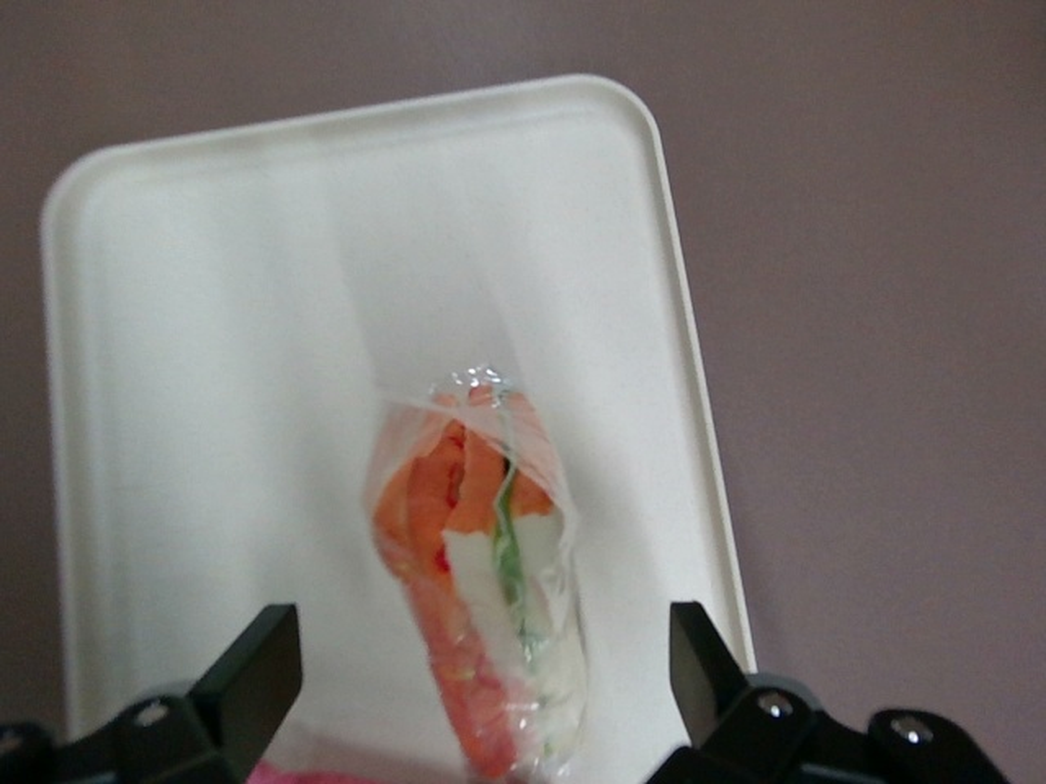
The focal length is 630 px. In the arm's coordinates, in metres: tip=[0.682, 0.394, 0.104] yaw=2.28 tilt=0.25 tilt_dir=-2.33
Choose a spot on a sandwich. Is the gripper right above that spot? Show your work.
Sandwich: pixel (484, 588)
Where the gripper would land: (502, 581)
Offset right in the picture ≈ -0.005 m
Offset up in the picture ≈ -0.002 m
Picture right, in the arm's axes = (cos(yaw), sin(yaw)) = (cos(2.28), sin(2.28)) = (-0.651, 0.759)
Picture up, in the arm's axes = (-sin(yaw), cos(yaw)) = (-0.759, -0.651)
Move = offset right × picture right + offset up × picture up = -0.005 × (-0.651, 0.759) + (-0.002) × (-0.759, -0.651) = (0.005, -0.002) m
Target = tip + move = (0.682, 0.394) + (0.005, -0.002) = (0.687, 0.392) m
Distance to move = √(0.005² + (-0.002)²) = 0.005 m
Lined up (within 0.02 m)? 0.005 < 0.02, so yes
